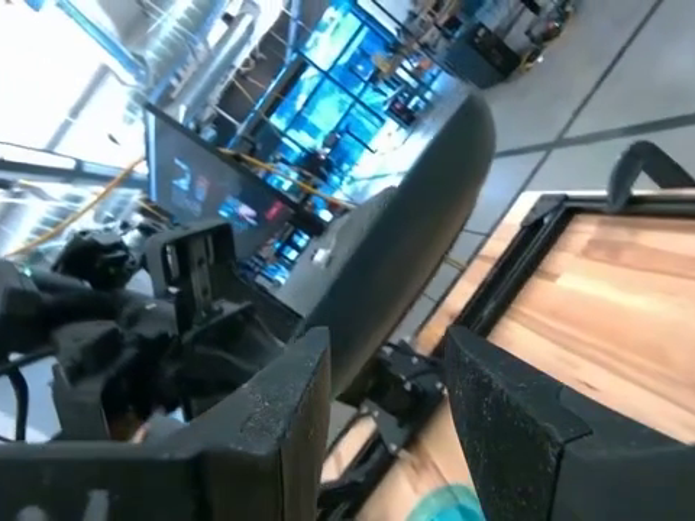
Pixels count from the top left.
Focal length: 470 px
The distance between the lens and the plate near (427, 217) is 14.8 cm.
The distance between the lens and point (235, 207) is 113.1 cm.
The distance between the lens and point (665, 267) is 48.0 cm.
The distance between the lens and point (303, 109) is 502.0 cm.
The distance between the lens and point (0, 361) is 28.3 cm.
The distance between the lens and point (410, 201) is 14.6 cm.
